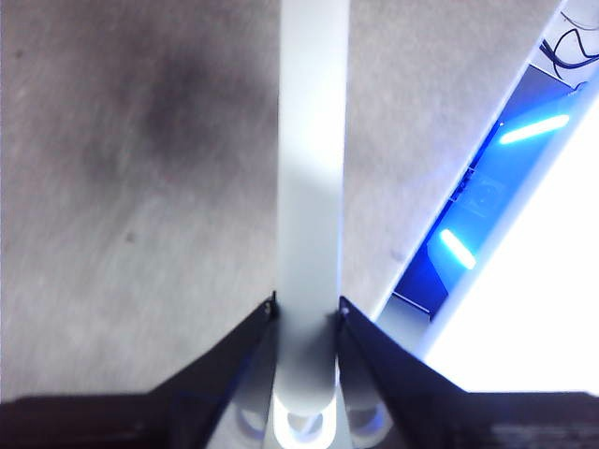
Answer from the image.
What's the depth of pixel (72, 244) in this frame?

Pixel (72, 244) sits about 25.7cm away.

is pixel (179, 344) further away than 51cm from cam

no

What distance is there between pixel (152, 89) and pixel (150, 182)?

Around 5.2cm.

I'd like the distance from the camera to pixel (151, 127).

That's 24.2cm.

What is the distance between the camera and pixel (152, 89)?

Roughly 23.9cm.

